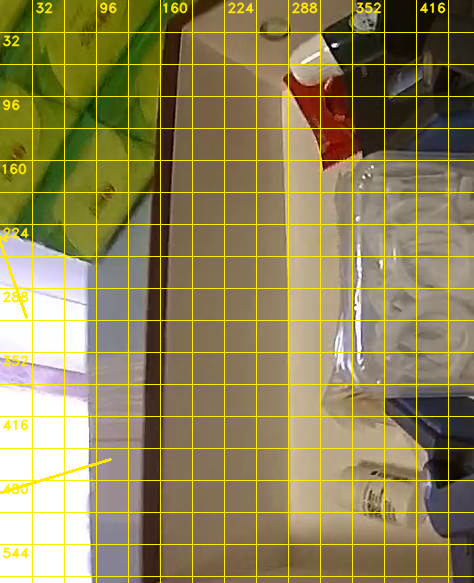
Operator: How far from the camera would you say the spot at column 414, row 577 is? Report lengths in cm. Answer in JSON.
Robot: {"result_cm": 29.8}
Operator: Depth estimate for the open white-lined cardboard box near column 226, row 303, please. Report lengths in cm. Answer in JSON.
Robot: {"result_cm": 37.7}
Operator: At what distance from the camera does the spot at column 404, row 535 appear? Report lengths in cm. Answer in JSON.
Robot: {"result_cm": 32.7}
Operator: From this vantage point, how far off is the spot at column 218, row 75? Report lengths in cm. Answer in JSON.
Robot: {"result_cm": 41.3}
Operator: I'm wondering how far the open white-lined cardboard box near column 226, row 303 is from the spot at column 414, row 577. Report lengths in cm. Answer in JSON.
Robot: {"result_cm": 18.9}
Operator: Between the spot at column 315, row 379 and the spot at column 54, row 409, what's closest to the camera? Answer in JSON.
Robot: {"result": "spot at column 315, row 379"}
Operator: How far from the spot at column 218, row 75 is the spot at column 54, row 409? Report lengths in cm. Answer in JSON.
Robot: {"result_cm": 118.2}
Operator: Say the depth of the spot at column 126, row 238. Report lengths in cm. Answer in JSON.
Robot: {"result_cm": 57.2}
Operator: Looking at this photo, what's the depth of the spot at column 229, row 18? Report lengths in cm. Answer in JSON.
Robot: {"result_cm": 38.4}
